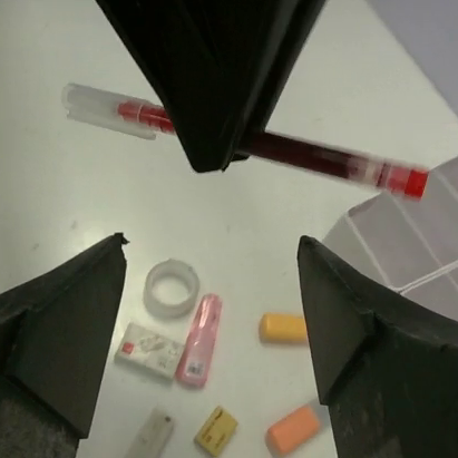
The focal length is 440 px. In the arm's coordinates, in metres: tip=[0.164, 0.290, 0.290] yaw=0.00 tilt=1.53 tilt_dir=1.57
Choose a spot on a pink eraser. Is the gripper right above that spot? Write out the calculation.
Pink eraser: pixel (198, 339)
Where the gripper would land: (144, 410)
Error right in the image ≈ 0.041 m
Error up in the image ≈ 0.059 m
Image right, in the arm's axes = (cos(yaw), sin(yaw)) = (cos(0.00), sin(0.00)) = (1.000, 0.000)
Image up, in the arm's axes = (-sin(yaw), cos(yaw)) = (0.000, 1.000)
Move = error right · image right + error up · image up = 0.041 · (1.000, 0.000) + 0.059 · (0.000, 1.000) = (0.041, 0.059) m
New position = tip + move = (0.164, 0.290) + (0.041, 0.059) = (0.205, 0.349) m
Distance to move = √(0.041² + 0.059²) = 0.072 m
Lined up (within 0.02 m)? 0.072 ≥ 0.02, so no
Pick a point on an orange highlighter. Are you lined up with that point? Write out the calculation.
Orange highlighter: pixel (292, 430)
Where the gripper would land: (144, 410)
Error right in the image ≈ 0.124 m
Error up in the image ≈ -0.011 m
Image right, in the arm's axes = (cos(yaw), sin(yaw)) = (cos(0.00), sin(0.00)) = (1.000, 0.000)
Image up, in the arm's axes = (-sin(yaw), cos(yaw)) = (0.000, 1.000)
Move = error right · image right + error up · image up = 0.124 · (1.000, 0.000) + (-0.011) · (0.000, 1.000) = (0.124, -0.011) m
New position = tip + move = (0.164, 0.290) + (0.124, -0.011) = (0.288, 0.279) m
Distance to move = √(0.124² + (-0.011)²) = 0.124 m
Lined up (within 0.02 m)? 0.124 ≥ 0.02, so no
